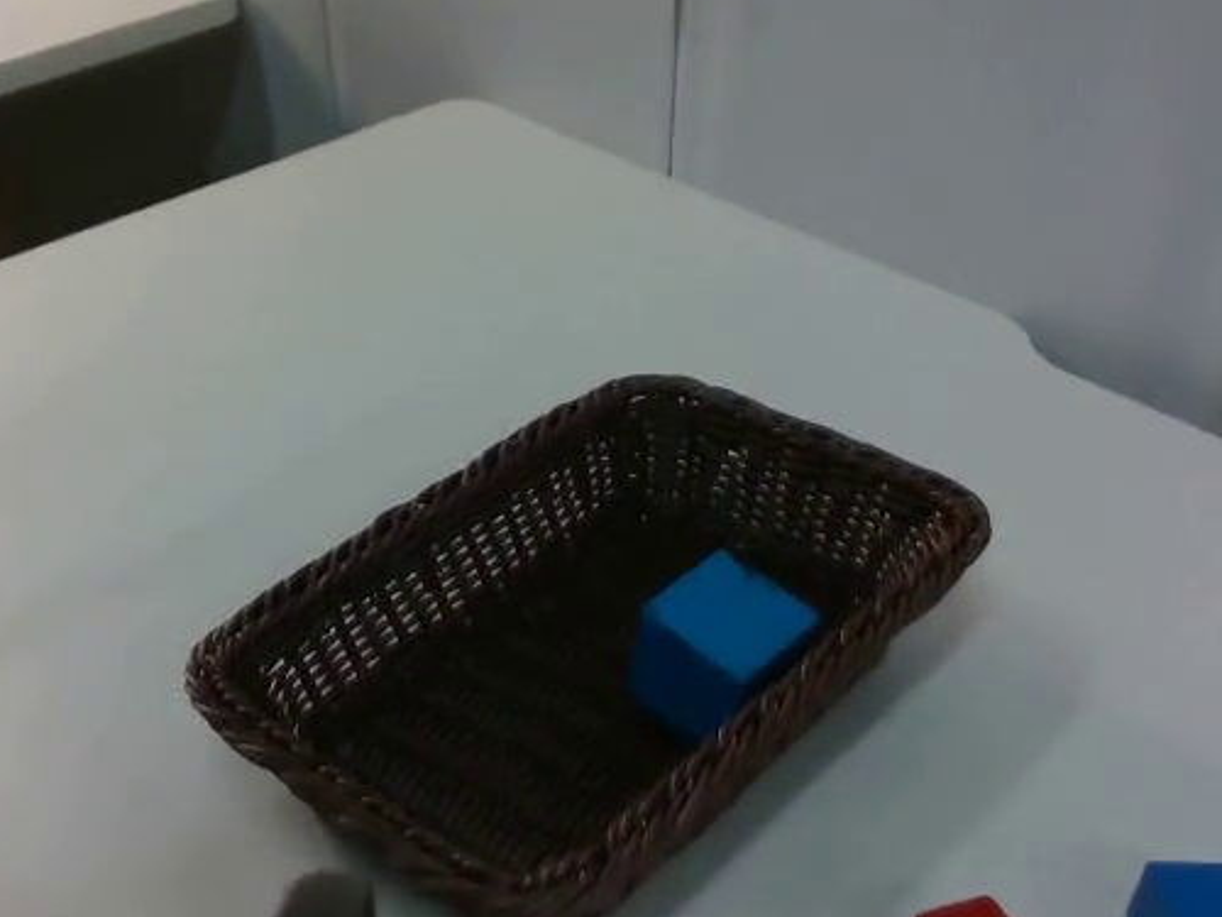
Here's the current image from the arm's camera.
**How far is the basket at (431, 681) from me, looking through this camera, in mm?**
620

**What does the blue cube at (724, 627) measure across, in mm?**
70

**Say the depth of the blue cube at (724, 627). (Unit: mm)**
558

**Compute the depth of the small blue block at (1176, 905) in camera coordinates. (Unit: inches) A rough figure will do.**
20

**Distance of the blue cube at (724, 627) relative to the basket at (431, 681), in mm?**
129

